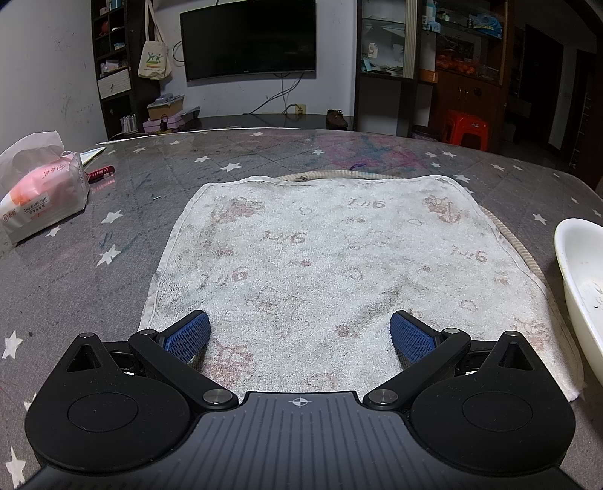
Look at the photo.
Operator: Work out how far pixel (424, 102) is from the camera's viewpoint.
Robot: 185.1 centimeters.
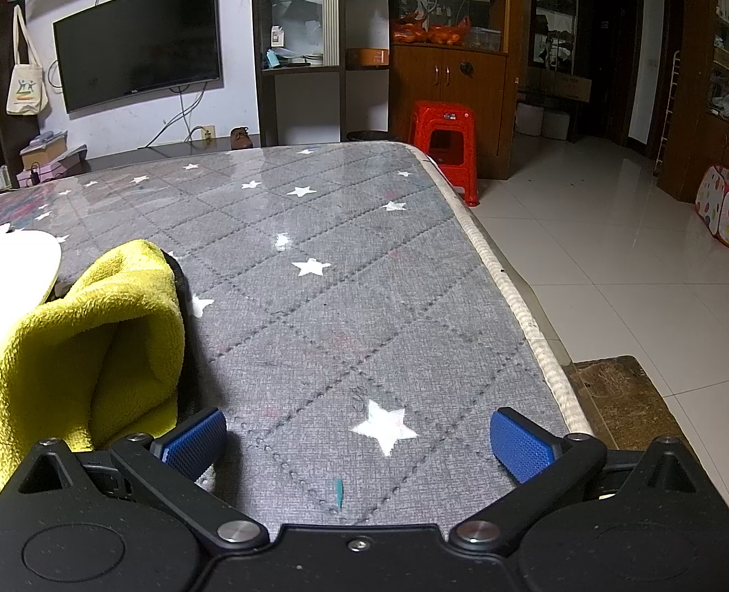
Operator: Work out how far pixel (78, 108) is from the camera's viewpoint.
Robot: 187.8 centimeters.
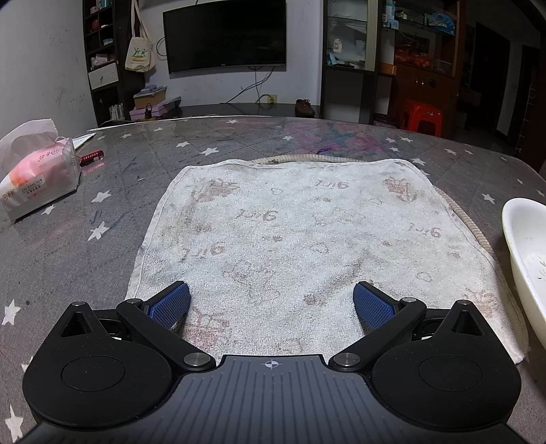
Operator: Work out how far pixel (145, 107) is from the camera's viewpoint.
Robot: 188.3 centimeters.
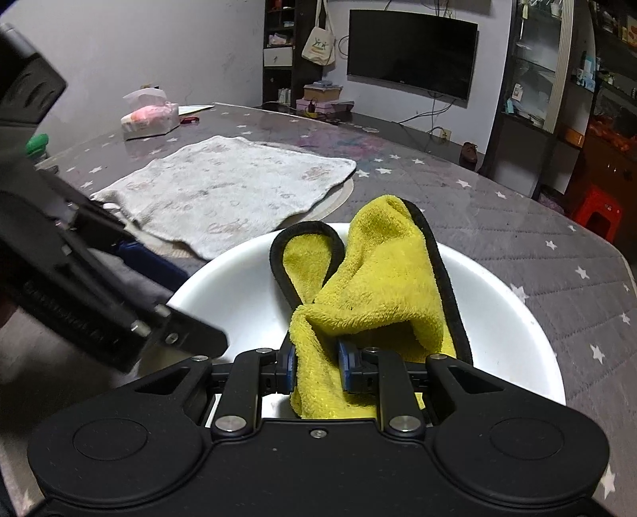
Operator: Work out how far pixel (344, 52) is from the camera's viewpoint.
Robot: 211.9 centimeters.
